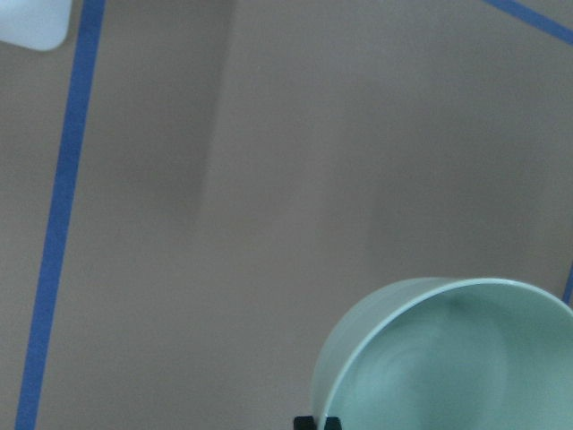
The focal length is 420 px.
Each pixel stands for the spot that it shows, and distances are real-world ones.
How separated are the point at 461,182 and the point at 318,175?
114 mm

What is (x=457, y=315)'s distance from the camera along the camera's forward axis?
199 millimetres

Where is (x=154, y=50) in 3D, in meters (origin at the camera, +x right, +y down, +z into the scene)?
(-0.070, -0.089, 0.221)

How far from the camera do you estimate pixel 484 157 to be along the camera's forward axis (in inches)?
12.05

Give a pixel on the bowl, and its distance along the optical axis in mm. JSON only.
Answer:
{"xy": [448, 359], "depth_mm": 204}

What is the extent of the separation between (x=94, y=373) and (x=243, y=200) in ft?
0.427

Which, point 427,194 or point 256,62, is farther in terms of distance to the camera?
point 427,194

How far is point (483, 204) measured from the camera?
1.026ft

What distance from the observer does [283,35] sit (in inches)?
9.55

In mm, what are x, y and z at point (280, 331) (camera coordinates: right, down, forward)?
(-4, 75, 272)

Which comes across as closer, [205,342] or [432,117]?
[205,342]

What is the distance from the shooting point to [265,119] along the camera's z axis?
24.7 cm

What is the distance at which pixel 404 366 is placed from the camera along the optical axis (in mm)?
204

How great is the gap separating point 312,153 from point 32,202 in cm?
15.7

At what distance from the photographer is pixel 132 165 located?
227 millimetres

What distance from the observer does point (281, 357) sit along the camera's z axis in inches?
10.84

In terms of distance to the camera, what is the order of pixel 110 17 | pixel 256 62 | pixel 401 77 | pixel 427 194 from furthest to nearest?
pixel 427 194 > pixel 401 77 > pixel 256 62 > pixel 110 17

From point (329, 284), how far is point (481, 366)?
10.6 centimetres
